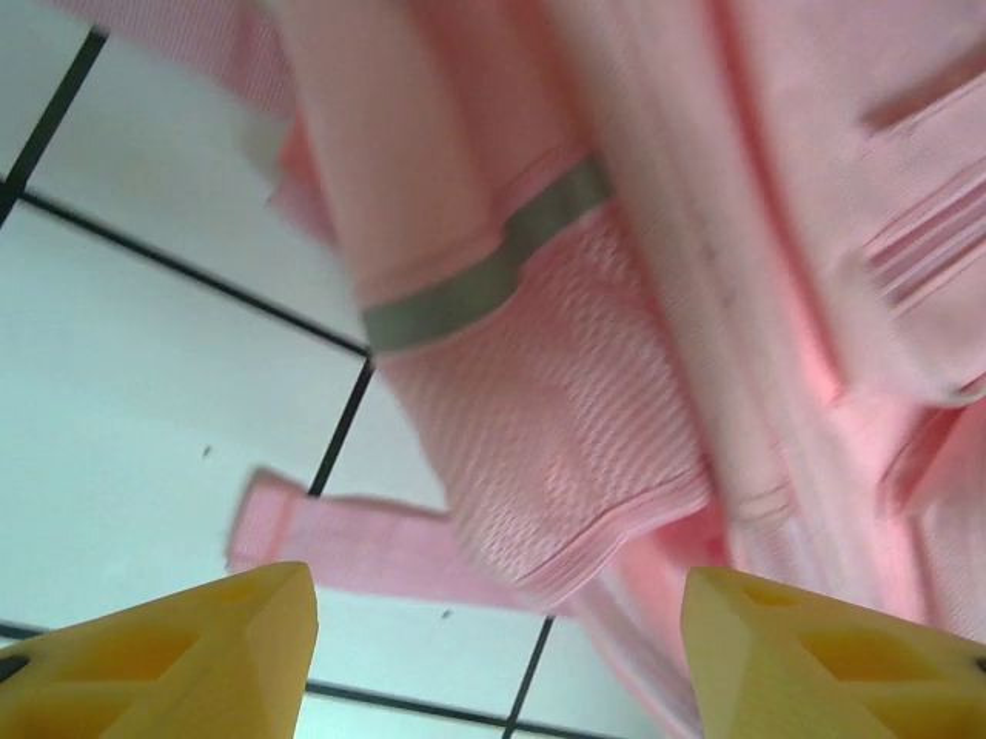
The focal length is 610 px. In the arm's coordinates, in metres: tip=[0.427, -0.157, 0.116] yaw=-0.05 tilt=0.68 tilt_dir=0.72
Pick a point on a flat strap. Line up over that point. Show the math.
Flat strap: at (355, 547)
Where the gripper would land: (325, 483)
Error right in the picture ~ 0.009 m
Error up in the picture ~ -0.021 m
Picture right, in the arm's axes = (cos(yaw), sin(yaw)) = (cos(-0.05), sin(-0.05)) = (0.999, -0.050)
Picture up, in the arm's axes = (-sin(yaw), cos(yaw)) = (0.050, 0.999)
Move = error right * picture right + error up * picture up = 0.009 * (0.999, -0.050) + (-0.021) * (0.050, 0.999) = (0.008, -0.021) m
New position = tip + move = (0.427, -0.157) + (0.008, -0.021) = (0.435, -0.178) m
Length of the move = sqrt(0.008**2 + (-0.021)**2) = 0.022 m
Lined up before moving (within 0.02 m)? 0.022 >= 0.02, so no
